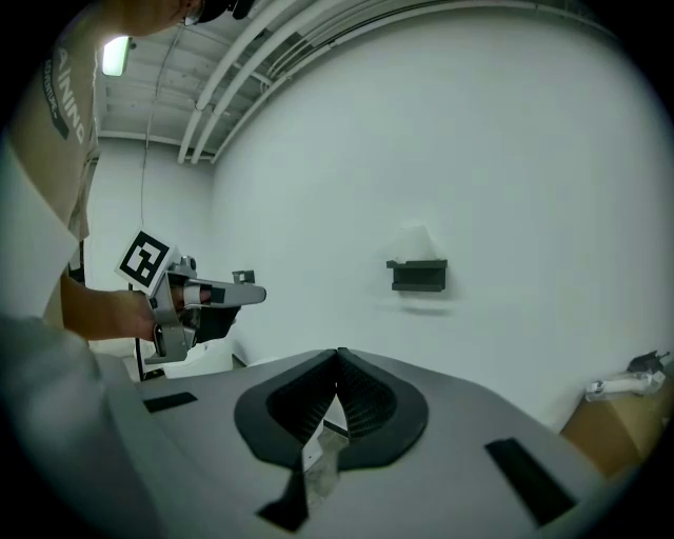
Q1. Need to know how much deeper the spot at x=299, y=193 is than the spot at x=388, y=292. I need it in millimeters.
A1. 196 millimetres

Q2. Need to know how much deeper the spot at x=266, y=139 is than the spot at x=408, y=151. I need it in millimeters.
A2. 443 millimetres

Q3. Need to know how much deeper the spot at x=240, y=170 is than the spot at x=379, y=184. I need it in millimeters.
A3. 600 millimetres

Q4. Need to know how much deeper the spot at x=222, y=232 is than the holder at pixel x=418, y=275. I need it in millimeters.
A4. 908 millimetres

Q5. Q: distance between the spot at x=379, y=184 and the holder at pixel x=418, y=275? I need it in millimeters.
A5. 339 millimetres

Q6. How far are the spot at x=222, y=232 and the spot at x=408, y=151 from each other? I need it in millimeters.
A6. 1684 millimetres

